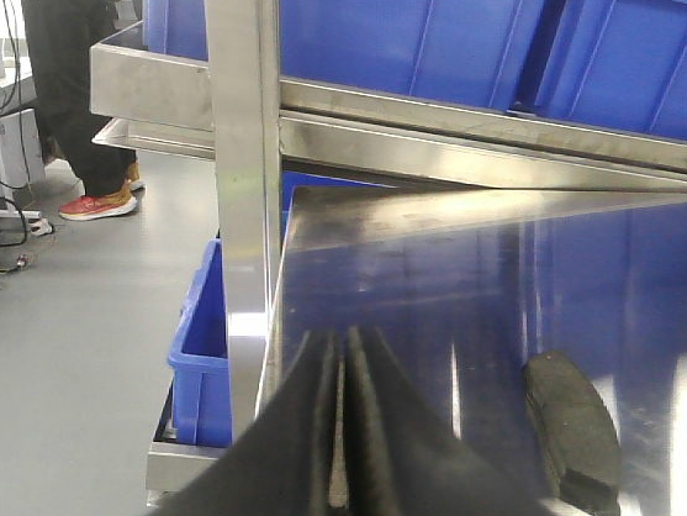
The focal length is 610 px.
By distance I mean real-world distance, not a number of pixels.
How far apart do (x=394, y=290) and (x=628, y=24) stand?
0.442m

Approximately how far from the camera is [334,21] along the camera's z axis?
2.242 ft

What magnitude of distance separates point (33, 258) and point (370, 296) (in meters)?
1.947

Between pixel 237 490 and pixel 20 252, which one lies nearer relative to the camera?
pixel 237 490

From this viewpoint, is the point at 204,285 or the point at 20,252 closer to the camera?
the point at 204,285

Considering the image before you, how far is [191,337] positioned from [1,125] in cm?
170.6

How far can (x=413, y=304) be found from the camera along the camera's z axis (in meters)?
0.437

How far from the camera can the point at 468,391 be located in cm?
35.7

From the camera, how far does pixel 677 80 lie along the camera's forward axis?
0.691 metres

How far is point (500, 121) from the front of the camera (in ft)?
2.156

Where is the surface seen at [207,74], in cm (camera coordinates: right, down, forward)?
(-13.8, -18.6, 60.8)

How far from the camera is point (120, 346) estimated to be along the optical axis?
1675 mm

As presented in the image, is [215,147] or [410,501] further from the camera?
[215,147]

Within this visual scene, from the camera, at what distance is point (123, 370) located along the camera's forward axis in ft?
5.204

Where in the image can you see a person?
(67, 70)

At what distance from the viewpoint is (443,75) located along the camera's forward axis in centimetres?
72.1

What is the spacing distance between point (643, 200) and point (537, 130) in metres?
0.131

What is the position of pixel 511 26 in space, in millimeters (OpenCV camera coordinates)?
(195, -269, 694)
